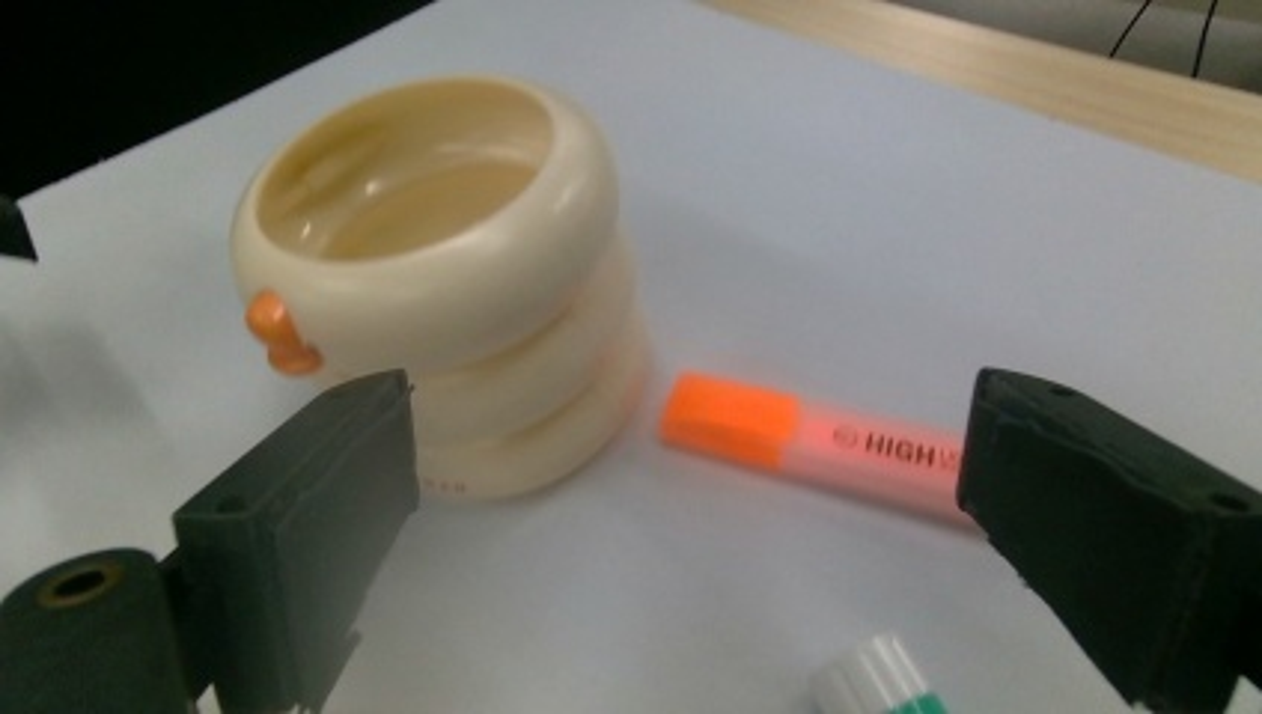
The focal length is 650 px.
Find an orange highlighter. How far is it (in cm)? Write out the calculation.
Pixel: (888, 459)
Edges: (815, 482), (836, 407)
Span in the image = sqrt((836 - 815)**2 + (482 - 407)**2) = 78 px
True span ~ 2.4 cm
Depth = focal length * true span / span in the image = 650 * 2.4 / 78 = 20.0 cm
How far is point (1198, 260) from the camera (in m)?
0.232
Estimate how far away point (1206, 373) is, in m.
0.204
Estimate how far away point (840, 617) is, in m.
0.174
